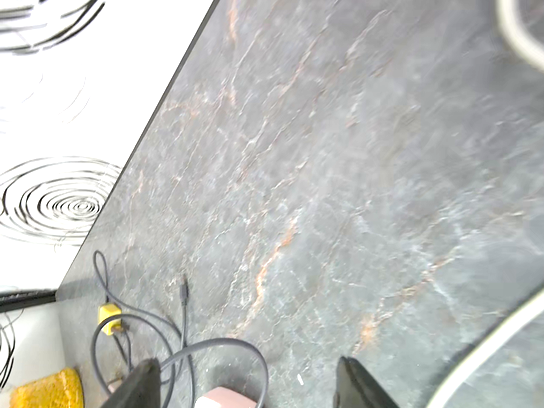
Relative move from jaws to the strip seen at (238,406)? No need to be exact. left 1 cm, down 21 cm, forward 12 cm
